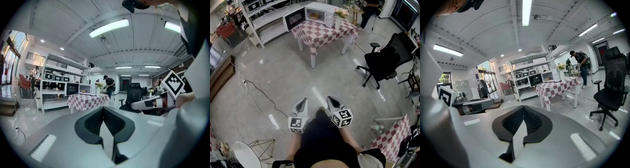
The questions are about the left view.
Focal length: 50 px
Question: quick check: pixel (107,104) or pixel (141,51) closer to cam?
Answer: pixel (107,104)

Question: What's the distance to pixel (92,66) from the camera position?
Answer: 5.56 metres

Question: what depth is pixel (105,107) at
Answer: 0.10 metres

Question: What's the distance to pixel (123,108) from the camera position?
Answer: 1.18 metres

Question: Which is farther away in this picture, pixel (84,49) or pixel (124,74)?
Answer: pixel (124,74)

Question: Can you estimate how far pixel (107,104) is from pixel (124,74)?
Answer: 4.65 metres

